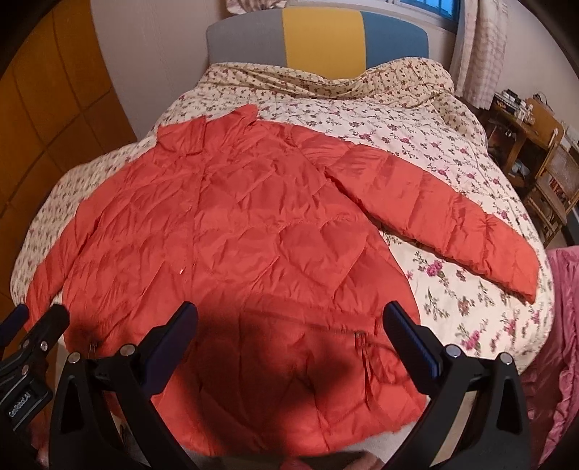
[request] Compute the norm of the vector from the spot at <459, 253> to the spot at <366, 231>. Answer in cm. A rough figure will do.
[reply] 15 cm
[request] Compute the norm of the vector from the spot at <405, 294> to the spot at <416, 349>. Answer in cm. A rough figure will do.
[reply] 16 cm
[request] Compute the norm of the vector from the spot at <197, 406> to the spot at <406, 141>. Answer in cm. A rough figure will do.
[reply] 61 cm
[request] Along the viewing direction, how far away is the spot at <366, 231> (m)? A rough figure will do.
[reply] 0.26 m
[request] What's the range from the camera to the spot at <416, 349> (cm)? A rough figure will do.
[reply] 7 cm
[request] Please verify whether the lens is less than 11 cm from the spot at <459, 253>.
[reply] no
